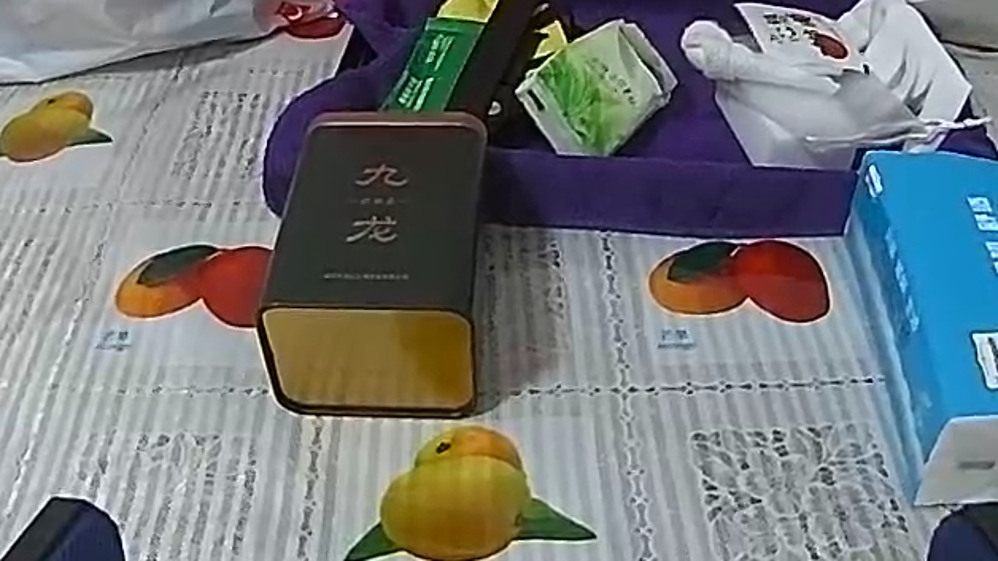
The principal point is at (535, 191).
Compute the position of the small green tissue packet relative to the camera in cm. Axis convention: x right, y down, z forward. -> 4.1, -7.8, 49.2
